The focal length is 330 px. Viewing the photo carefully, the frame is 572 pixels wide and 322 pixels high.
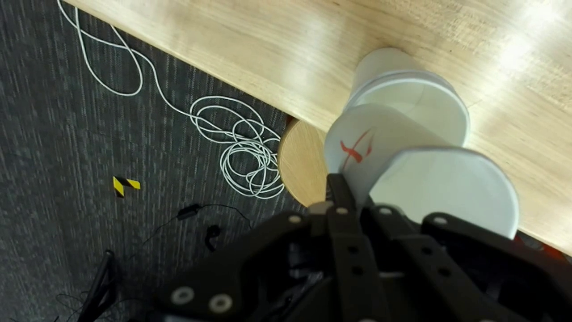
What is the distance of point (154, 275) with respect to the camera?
2.220 m

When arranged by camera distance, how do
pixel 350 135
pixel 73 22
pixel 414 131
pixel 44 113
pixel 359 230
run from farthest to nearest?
pixel 44 113 > pixel 73 22 > pixel 350 135 > pixel 414 131 > pixel 359 230

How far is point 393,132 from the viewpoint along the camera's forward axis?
15.1 centimetres

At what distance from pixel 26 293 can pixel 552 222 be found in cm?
342.4

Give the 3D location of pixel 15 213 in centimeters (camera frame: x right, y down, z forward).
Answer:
(-168.9, 32.4, 204.9)

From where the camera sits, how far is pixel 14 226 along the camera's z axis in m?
2.131

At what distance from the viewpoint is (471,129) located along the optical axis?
0.316 meters

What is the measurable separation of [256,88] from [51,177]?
1.972 m

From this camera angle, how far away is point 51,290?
2535 mm

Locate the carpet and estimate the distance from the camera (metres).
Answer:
(103, 143), 1.635 metres

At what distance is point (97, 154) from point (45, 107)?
31.0cm

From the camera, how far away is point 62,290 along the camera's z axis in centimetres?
252.1

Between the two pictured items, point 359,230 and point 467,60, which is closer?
point 359,230

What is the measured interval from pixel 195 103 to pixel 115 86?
362 millimetres

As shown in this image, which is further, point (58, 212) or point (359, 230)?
point (58, 212)

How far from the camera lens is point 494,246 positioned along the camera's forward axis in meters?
0.104

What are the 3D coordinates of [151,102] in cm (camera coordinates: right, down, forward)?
(-59.9, -26.2, 145.4)

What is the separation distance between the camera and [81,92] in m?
1.483
